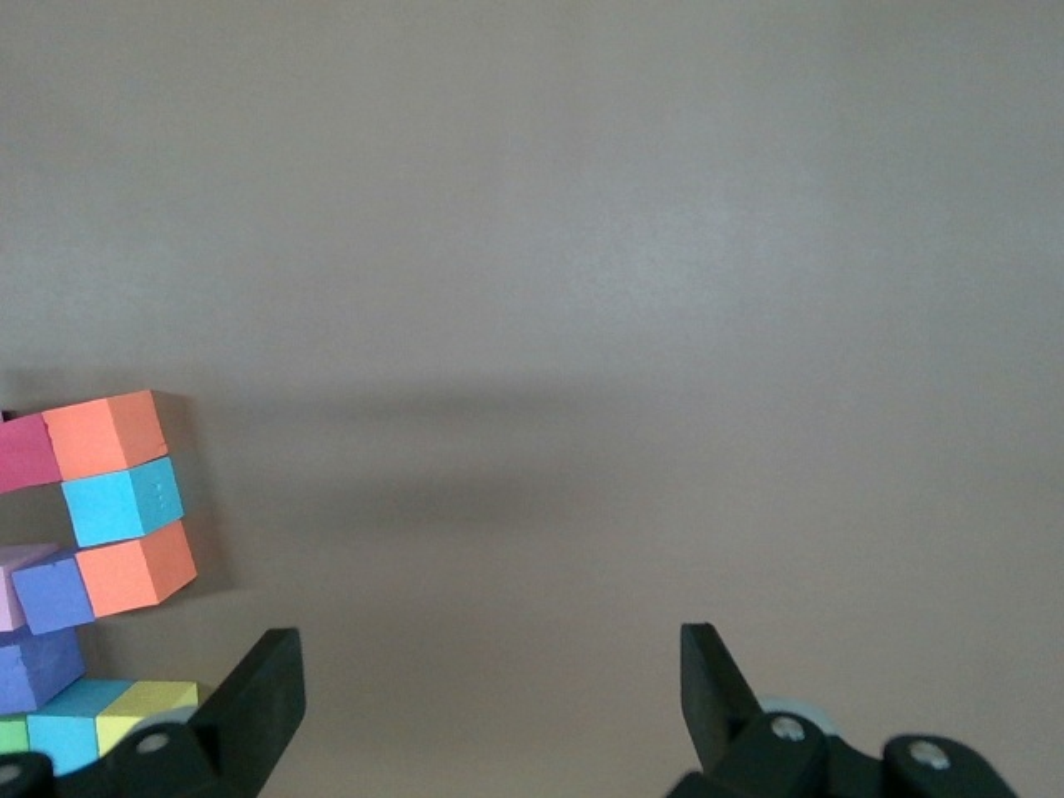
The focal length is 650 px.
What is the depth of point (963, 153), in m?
0.53
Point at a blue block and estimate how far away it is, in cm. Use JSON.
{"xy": [123, 506], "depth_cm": 53.8}
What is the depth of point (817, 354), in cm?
55.6
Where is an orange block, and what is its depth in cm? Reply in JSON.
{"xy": [102, 436], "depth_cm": 53.4}
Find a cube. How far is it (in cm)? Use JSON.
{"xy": [39, 664], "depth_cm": 57.8}
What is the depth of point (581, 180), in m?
0.55
